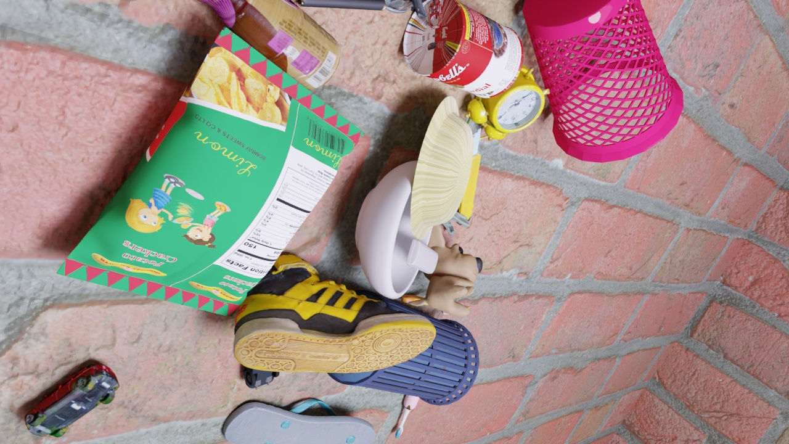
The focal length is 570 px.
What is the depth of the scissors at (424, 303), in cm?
89.3
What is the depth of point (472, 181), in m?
0.814
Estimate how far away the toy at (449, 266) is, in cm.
83.9
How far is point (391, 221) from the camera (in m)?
0.684
